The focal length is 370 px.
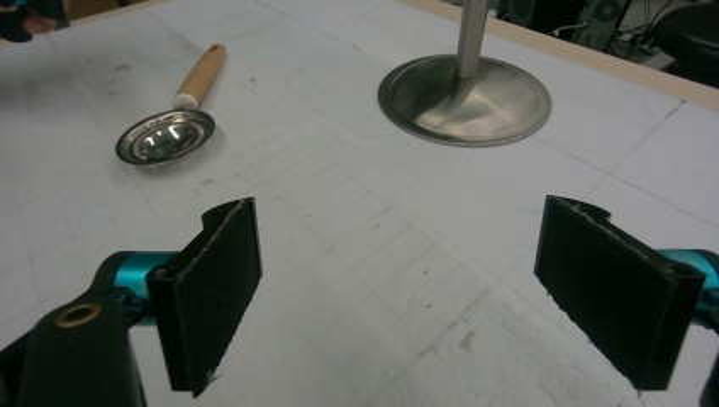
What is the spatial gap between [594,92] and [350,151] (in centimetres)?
22.1

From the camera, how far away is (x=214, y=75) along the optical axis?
358 millimetres

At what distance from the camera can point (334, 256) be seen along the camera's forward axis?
21.3cm

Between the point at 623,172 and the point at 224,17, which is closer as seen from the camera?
the point at 623,172

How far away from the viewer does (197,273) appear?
2.70 inches

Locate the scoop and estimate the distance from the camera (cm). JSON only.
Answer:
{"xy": [165, 134], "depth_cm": 29.2}

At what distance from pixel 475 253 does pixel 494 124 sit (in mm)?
122

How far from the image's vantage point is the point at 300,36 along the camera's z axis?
428mm

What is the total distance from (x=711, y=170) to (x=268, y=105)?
13.09 inches

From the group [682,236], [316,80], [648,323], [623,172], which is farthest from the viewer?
[316,80]

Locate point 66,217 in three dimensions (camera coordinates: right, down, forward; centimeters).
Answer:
(-19.6, 1.0, 24.5)

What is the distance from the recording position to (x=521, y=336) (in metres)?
0.175

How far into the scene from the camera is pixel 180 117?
30.0 centimetres

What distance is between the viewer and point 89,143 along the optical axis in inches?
11.93

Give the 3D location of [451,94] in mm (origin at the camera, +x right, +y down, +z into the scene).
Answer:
(78, -92, 310)

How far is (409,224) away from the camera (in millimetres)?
226

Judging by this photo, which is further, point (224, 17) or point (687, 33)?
point (687, 33)

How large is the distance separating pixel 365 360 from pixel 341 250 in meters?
0.065
